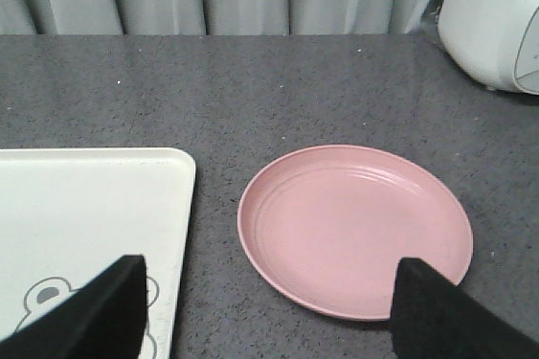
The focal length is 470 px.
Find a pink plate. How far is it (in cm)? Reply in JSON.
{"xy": [332, 215], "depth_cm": 43.8}
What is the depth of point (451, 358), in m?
0.090
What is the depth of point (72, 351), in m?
0.078
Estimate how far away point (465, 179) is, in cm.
48.7
